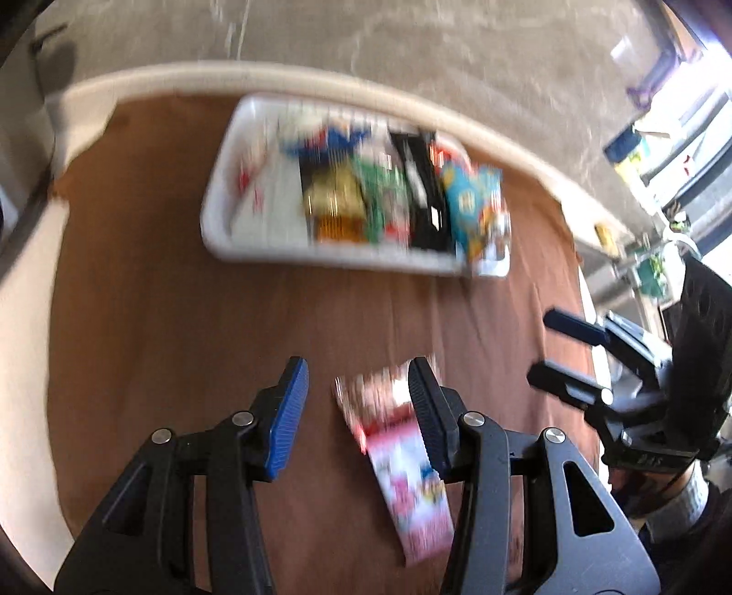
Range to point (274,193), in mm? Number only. 185
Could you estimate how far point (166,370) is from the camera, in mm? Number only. 142
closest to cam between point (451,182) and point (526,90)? point (451,182)
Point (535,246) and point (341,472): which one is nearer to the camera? point (341,472)
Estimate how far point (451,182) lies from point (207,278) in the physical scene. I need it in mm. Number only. 192
